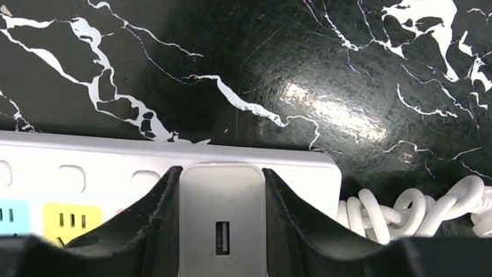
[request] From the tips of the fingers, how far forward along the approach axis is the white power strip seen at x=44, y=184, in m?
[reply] 0.020 metres.
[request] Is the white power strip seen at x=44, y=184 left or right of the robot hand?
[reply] Left.
